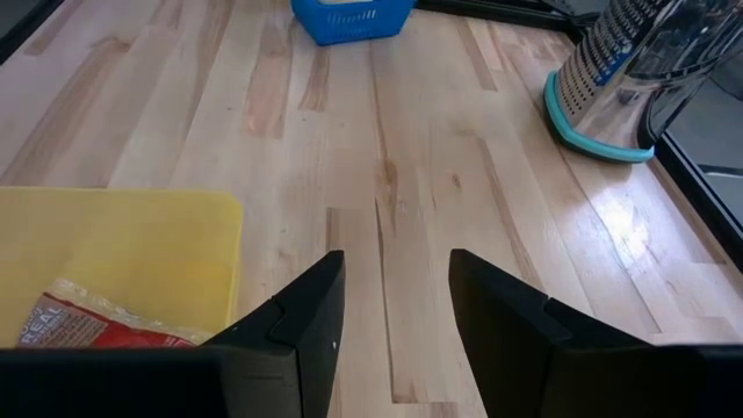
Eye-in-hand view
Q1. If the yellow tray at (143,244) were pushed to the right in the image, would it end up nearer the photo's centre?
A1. yes

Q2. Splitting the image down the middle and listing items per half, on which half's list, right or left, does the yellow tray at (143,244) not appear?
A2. right

